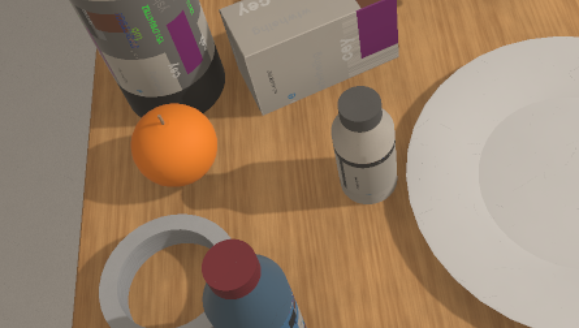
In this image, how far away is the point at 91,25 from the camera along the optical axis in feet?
1.754

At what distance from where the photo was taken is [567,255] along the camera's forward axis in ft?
1.663

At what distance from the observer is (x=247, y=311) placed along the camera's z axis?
1.340 ft

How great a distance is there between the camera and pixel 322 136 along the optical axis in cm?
59.9

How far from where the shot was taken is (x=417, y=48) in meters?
0.632

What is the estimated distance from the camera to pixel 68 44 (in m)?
1.774

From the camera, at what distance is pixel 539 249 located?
513mm
